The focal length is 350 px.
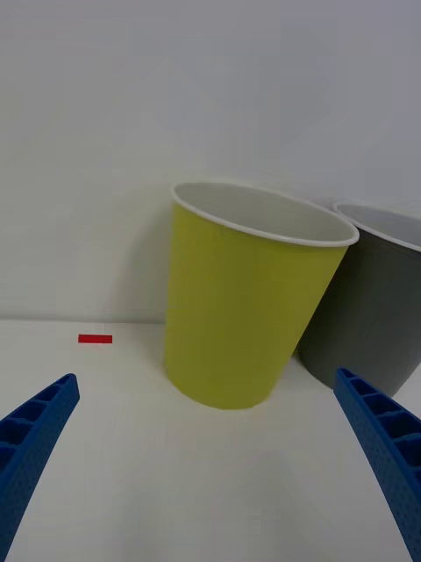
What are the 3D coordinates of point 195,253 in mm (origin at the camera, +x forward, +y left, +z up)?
(335, 14, 29)

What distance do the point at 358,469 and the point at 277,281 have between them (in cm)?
23.5

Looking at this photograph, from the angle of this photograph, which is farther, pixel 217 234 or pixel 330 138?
pixel 330 138

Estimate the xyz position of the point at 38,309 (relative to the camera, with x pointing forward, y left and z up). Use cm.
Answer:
(48.6, 24.3, -3.8)

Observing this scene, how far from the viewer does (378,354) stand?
435 millimetres

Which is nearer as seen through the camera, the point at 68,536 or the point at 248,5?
the point at 68,536

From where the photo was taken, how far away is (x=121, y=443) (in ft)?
1.140

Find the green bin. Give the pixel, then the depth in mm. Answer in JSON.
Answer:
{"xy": [237, 307], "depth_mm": 344}

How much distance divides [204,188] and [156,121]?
95 mm

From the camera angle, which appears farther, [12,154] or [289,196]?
[289,196]

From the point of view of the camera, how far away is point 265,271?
0.317m

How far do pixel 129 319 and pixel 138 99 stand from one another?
301mm

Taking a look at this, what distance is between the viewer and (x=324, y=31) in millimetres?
397

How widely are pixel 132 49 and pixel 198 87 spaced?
0.079 m

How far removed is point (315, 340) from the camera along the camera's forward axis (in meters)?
0.497

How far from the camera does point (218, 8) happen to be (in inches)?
14.36

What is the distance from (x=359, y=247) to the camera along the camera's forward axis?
15.87 inches

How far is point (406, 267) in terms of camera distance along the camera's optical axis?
372 millimetres
